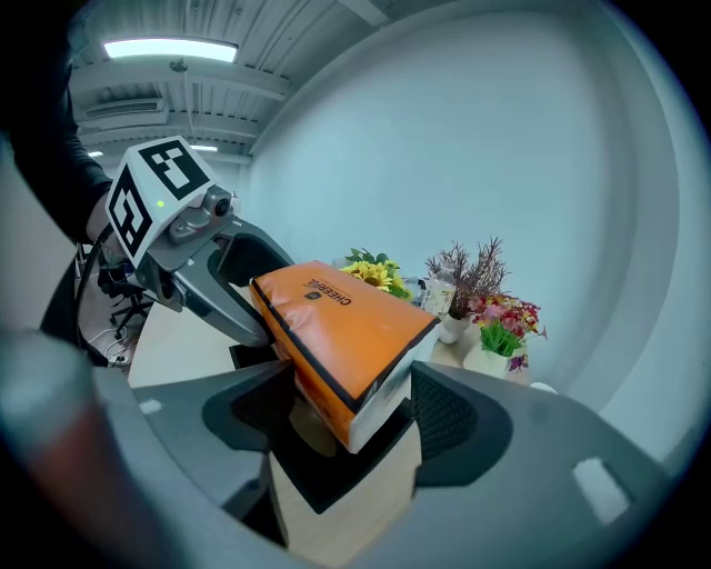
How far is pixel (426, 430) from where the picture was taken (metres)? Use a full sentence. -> The estimated depth of pixel (426, 430) from the camera is 0.063 m.
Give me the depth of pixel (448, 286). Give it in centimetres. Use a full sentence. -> Pixel (448, 286) has a depth from the camera of 32.1 cm.
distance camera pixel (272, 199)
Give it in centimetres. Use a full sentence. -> The estimated depth of pixel (272, 199) from the camera is 221.1 cm.
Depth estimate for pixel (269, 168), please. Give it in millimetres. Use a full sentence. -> The range from the camera to pixel (269, 168) is 2281 mm.
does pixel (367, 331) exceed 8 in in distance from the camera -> No
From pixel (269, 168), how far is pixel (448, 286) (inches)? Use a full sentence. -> Pixel (269, 168) and pixel (448, 286) are 125.1 in apart.
